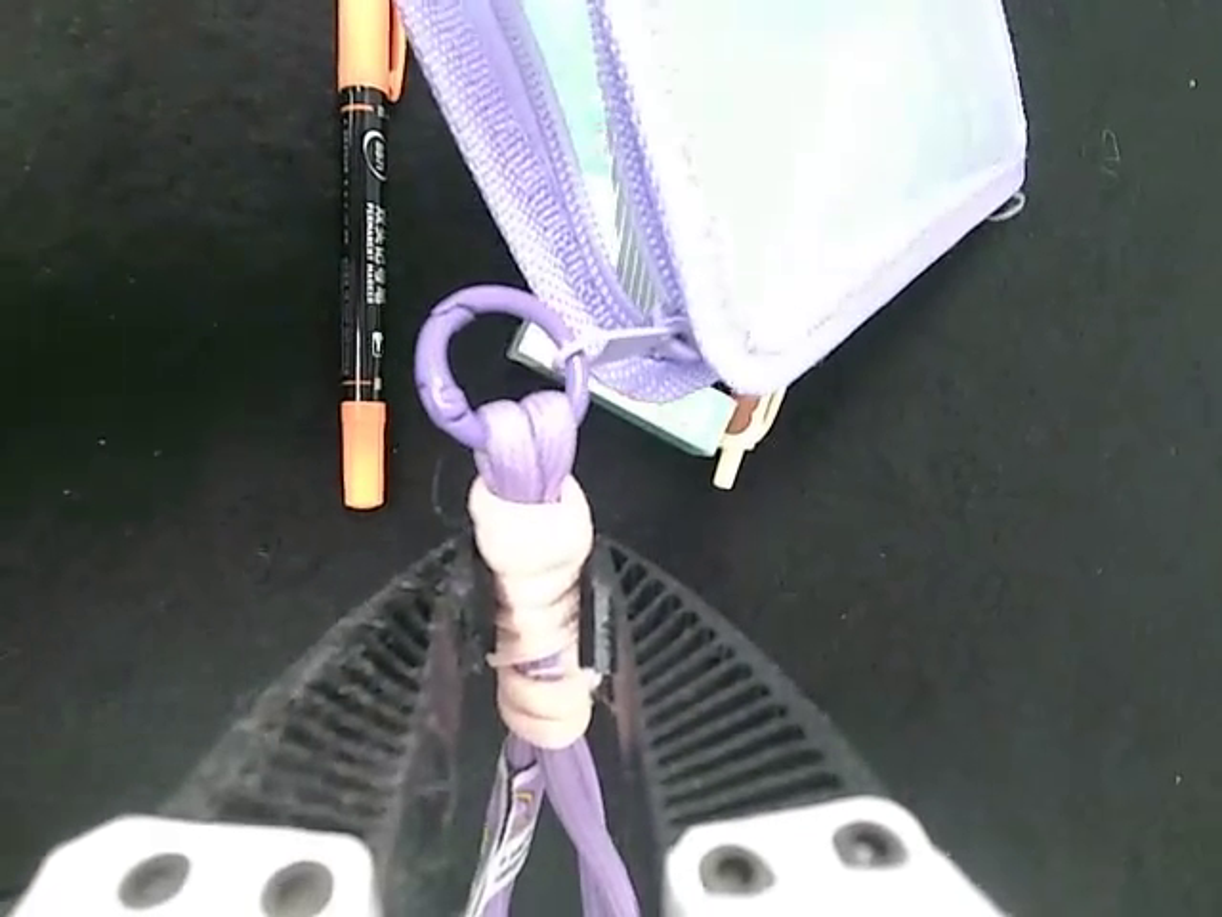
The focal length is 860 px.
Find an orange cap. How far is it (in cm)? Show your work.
Location: (363, 419)
Opposite edges: (364, 402), (364, 509)
Span in the image = 509 - 402 = 107 px
Actual span: about 2.6 cm
Depth = focal length * actual span / span in the image = 860 * 2.6 / 107 = 20.9 cm
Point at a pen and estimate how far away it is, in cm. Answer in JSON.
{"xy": [371, 48], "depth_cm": 21.0}
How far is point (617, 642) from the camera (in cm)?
11.0
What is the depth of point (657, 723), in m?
0.094
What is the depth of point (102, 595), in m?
0.200
